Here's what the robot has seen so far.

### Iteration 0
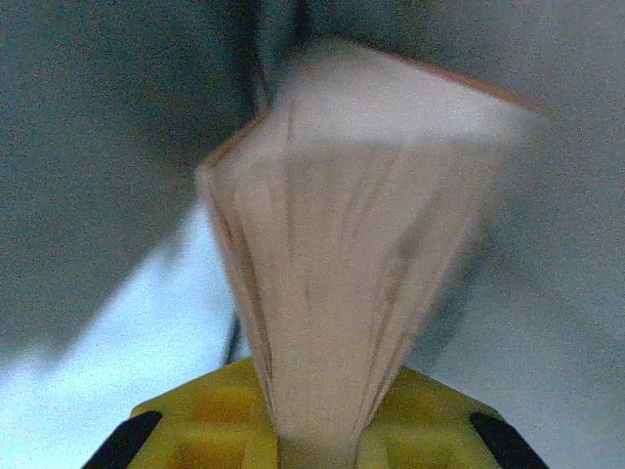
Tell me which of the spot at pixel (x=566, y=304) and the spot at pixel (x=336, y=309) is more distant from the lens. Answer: Out of the spot at pixel (x=566, y=304) and the spot at pixel (x=336, y=309), the one further from the camera is the spot at pixel (x=566, y=304).
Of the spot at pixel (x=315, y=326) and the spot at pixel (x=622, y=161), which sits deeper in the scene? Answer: Depth comparison of the spot at pixel (x=315, y=326) and the spot at pixel (x=622, y=161): the farther is the spot at pixel (x=622, y=161).

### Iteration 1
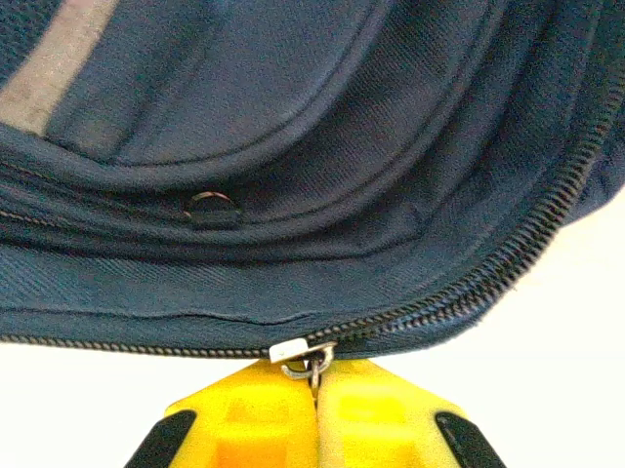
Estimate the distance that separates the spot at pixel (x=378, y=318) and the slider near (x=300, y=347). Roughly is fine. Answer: The distance of the spot at pixel (x=378, y=318) from the slider near (x=300, y=347) is about 20 mm.
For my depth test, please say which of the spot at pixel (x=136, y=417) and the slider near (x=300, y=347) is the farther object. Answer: Of the spot at pixel (x=136, y=417) and the slider near (x=300, y=347), the camera is farther from the spot at pixel (x=136, y=417).
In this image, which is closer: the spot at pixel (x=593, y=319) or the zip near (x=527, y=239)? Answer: Between the spot at pixel (x=593, y=319) and the zip near (x=527, y=239), the one closer to the camera is the zip near (x=527, y=239).
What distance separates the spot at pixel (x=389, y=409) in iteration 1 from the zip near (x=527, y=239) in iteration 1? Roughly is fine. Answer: As the crow flies, the spot at pixel (x=389, y=409) in iteration 1 to the zip near (x=527, y=239) in iteration 1 is 62 mm.
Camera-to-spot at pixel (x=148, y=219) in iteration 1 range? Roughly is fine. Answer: The spot at pixel (x=148, y=219) in iteration 1 sits 116 mm from the camera.

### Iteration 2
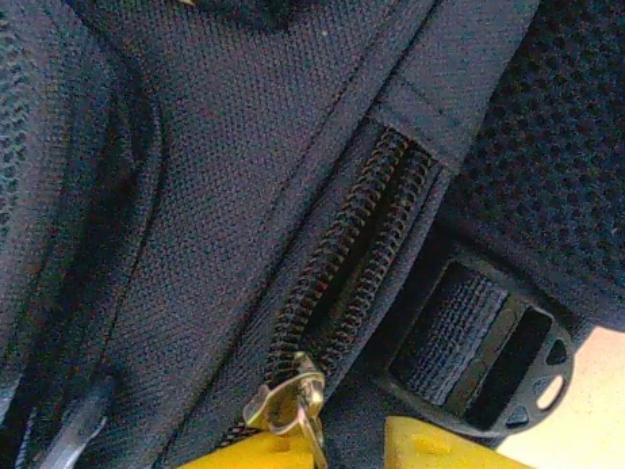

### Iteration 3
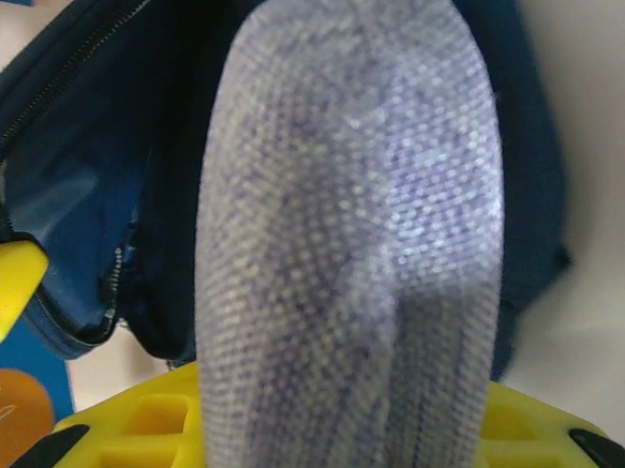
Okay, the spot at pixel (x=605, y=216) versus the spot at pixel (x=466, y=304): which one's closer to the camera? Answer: From the camera's viewpoint, the closer of the spot at pixel (x=605, y=216) and the spot at pixel (x=466, y=304) is the spot at pixel (x=466, y=304).
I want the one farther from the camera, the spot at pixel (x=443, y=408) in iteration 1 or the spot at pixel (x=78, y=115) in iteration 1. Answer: Between the spot at pixel (x=78, y=115) in iteration 1 and the spot at pixel (x=443, y=408) in iteration 1, the one that lies farther from the camera is the spot at pixel (x=78, y=115) in iteration 1.
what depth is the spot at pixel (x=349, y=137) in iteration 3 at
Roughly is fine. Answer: Relative to the camera, the spot at pixel (x=349, y=137) in iteration 3 sits at a depth of 60 mm.
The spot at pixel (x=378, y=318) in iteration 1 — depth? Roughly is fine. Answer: Looking through the camera, the spot at pixel (x=378, y=318) in iteration 1 is about 91 mm away.
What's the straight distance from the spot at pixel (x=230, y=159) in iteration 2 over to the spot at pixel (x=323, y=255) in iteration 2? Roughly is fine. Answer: The spot at pixel (x=230, y=159) in iteration 2 and the spot at pixel (x=323, y=255) in iteration 2 sit about 23 mm from each other.
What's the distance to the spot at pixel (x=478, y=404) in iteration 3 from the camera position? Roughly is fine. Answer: The z-distance from the camera to the spot at pixel (x=478, y=404) in iteration 3 is 62 mm.
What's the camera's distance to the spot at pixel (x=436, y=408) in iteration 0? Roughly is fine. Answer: Measured from the camera, the spot at pixel (x=436, y=408) in iteration 0 is 67 mm away.
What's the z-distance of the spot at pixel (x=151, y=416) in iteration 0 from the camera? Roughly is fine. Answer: The spot at pixel (x=151, y=416) in iteration 0 appears at a camera distance of 63 mm.
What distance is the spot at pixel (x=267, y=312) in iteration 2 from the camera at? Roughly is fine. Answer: The spot at pixel (x=267, y=312) in iteration 2 is at a depth of 90 mm.
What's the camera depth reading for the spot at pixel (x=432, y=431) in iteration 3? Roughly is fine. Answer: Measured from the camera, the spot at pixel (x=432, y=431) in iteration 3 is 61 mm away.
